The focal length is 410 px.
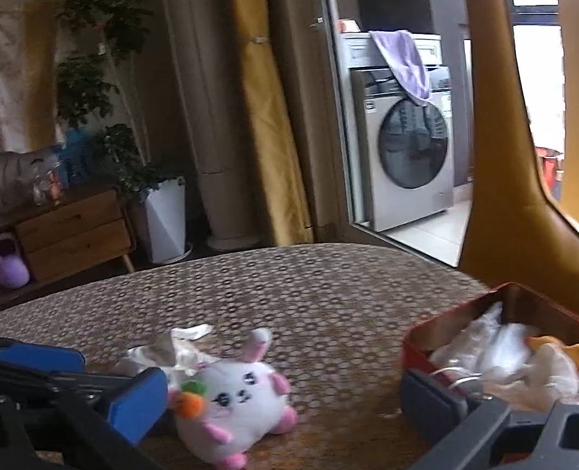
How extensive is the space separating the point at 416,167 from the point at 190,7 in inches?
50.84

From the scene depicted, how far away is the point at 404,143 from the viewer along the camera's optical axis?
6.144 feet

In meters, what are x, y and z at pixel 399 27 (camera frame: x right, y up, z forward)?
(0.611, 1.187, 2.040)

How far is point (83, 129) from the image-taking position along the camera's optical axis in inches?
68.50

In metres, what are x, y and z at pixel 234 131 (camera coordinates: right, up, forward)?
(-0.240, 0.455, 1.747)

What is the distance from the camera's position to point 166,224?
183.0cm

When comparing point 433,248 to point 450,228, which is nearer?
point 433,248

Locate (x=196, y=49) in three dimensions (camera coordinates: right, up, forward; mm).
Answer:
(-389, 803, 1592)

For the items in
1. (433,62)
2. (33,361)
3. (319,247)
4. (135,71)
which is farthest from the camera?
(433,62)

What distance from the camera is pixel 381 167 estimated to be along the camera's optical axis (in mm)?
1849

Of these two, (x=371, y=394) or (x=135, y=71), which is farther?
(x=135, y=71)

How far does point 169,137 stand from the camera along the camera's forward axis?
6.085 feet

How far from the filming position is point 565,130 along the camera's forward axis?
2.500 ft

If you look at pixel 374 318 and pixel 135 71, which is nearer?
pixel 374 318

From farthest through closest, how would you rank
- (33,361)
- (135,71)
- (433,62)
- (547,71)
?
(547,71) → (433,62) → (135,71) → (33,361)

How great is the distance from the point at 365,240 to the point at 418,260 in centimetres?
106.5

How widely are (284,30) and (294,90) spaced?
0.261 metres

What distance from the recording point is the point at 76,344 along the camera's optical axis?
542mm

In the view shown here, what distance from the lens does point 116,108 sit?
67.65 inches

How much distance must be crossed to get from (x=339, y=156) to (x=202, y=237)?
0.829 metres

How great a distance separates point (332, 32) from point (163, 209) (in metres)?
1.058

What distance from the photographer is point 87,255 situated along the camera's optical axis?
1.670m
